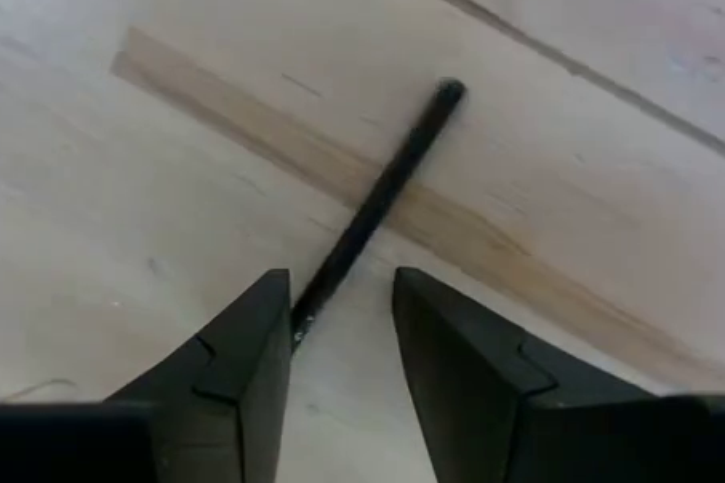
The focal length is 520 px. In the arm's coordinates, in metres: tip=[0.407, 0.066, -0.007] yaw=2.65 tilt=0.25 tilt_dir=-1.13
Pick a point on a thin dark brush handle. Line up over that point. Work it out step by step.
Thin dark brush handle: at (394, 178)
Going straight down, the gripper lands at: (356, 292)
Error right in the picture ≈ 0.007 m
Error up in the picture ≈ 0.025 m
Picture right, in the arm's axes = (cos(yaw), sin(yaw)) = (cos(2.65), sin(2.65)) = (-0.882, 0.472)
Picture up, in the arm's axes = (-sin(yaw), cos(yaw)) = (-0.472, -0.882)
Move = error right · picture right + error up · picture up = 0.007 · (-0.882, 0.472) + 0.025 · (-0.472, -0.882) = (-0.018, -0.019) m
Goal = tip + move = (0.407, 0.066) + (-0.018, -0.019) = (0.389, 0.047) m
Distance to move = √((-0.018)² + (-0.019)²) = 0.026 m
Lined up before moving (within 0.02 m)? 0.026 ≥ 0.02, so no
